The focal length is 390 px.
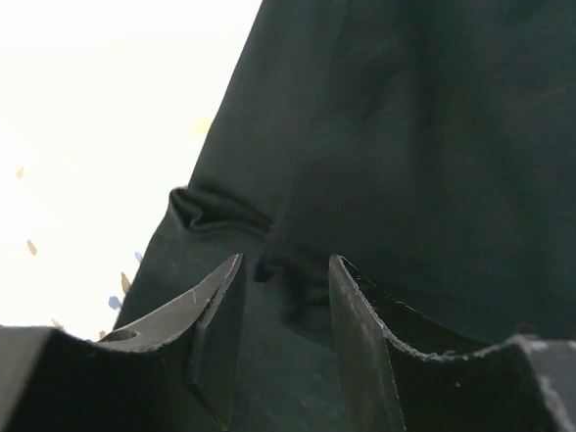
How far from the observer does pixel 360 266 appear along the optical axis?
182mm

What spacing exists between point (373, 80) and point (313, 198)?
5.8cm

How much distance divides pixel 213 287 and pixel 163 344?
0.043 meters

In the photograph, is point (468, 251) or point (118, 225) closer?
point (468, 251)

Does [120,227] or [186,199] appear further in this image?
[120,227]

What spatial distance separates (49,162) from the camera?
27.8 cm

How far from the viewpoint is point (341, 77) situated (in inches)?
6.31

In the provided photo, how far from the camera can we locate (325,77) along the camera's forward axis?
164 mm

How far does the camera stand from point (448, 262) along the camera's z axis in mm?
164

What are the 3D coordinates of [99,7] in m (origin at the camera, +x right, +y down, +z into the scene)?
(-0.106, -0.117, 0.215)

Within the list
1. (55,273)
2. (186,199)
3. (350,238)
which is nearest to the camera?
(350,238)

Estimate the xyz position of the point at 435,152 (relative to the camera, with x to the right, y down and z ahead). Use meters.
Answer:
(0.059, -0.025, 0.152)

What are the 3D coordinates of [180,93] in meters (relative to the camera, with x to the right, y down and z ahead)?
(-0.058, -0.066, 0.207)

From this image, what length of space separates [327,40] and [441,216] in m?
0.086

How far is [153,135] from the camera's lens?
225 millimetres

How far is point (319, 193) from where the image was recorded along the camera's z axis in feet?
0.591

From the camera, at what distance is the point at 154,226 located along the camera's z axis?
247 millimetres

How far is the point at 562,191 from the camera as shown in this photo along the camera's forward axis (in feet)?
0.449

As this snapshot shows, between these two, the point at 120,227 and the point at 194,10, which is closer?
the point at 194,10

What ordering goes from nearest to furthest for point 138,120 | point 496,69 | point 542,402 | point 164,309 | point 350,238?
point 542,402 → point 164,309 → point 496,69 → point 350,238 → point 138,120

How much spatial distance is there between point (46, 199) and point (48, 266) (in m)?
0.064

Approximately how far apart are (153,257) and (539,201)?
0.645 feet

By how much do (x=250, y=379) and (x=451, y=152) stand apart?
182 millimetres
